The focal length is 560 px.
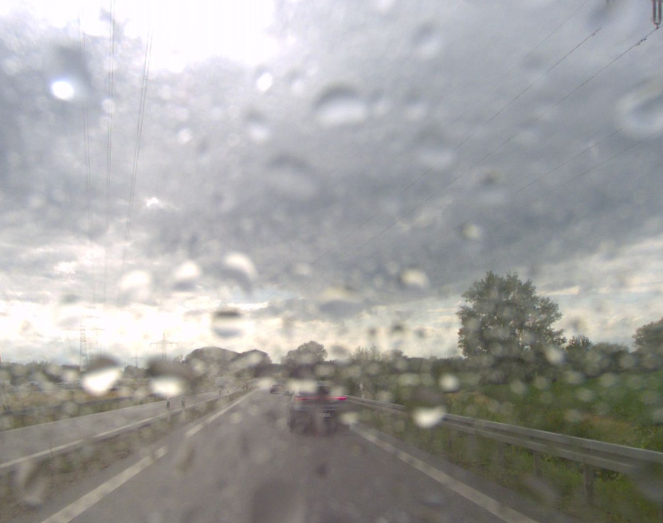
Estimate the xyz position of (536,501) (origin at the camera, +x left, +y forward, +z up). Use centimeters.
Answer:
(-244, 659, -287)

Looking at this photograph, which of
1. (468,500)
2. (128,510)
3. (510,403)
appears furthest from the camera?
(510,403)

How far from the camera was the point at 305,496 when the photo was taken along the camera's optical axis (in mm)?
6785

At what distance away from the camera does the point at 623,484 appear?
751 cm

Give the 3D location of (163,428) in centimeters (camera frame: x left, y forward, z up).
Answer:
(606, 1851, -580)

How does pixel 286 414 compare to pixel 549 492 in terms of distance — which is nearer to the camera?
pixel 549 492

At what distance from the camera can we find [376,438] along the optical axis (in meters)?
14.0

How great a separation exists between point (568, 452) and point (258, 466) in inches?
193

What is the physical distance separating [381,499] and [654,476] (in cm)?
287

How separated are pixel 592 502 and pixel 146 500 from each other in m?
5.53

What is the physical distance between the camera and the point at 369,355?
132 ft

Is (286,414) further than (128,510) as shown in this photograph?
Yes

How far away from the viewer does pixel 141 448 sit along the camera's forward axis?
1213 cm

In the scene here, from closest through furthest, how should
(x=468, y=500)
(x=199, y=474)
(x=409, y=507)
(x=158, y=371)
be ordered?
(x=409, y=507) → (x=468, y=500) → (x=199, y=474) → (x=158, y=371)

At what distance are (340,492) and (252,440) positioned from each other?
23.4ft

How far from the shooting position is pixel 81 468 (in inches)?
375

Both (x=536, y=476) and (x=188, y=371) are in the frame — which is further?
(x=188, y=371)

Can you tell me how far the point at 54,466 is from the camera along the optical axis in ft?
31.0

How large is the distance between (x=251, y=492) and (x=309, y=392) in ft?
25.9

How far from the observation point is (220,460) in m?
9.92

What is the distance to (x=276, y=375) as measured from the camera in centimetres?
1494

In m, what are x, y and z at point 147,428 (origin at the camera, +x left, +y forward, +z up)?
(6.66, 18.57, -5.86)

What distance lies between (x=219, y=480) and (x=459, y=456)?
4921mm
